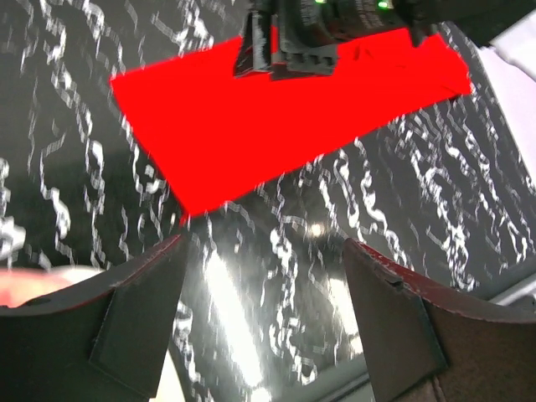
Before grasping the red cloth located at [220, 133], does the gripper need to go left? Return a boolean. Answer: True
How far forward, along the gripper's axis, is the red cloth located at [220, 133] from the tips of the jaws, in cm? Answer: 28.6
